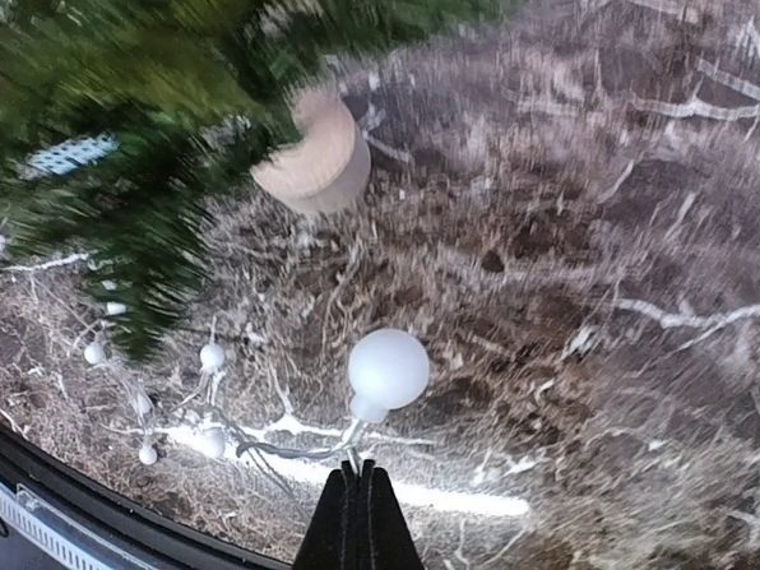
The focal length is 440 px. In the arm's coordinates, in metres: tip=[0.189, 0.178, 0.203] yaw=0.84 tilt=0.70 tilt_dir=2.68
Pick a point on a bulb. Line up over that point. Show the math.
Bulb: pixel (93, 353)
Where the gripper would land: (422, 405)
Error right in the picture ≈ -0.295 m
Error up in the picture ≈ 0.028 m
Picture right, in the arm's axes = (cos(yaw), sin(yaw)) = (cos(0.84), sin(0.84)) = (0.667, 0.745)
Picture up, in the arm's axes = (-sin(yaw), cos(yaw)) = (-0.745, 0.667)
Move = error right × picture right + error up × picture up = -0.295 × (0.667, 0.745) + 0.028 × (-0.745, 0.667) = (-0.218, -0.201) m
New position = tip + move = (0.189, 0.178) + (-0.218, -0.201) = (-0.029, -0.023) m
Distance to move = √((-0.218)² + (-0.201)²) = 0.297 m
Lined up before moving (within 0.02 m)? 0.297 ≥ 0.02, so no
